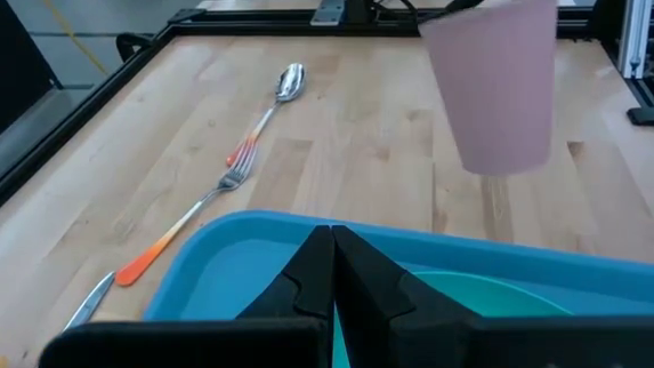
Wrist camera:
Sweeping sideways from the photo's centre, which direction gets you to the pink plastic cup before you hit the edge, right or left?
right
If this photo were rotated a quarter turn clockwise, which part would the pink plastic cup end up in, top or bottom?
bottom
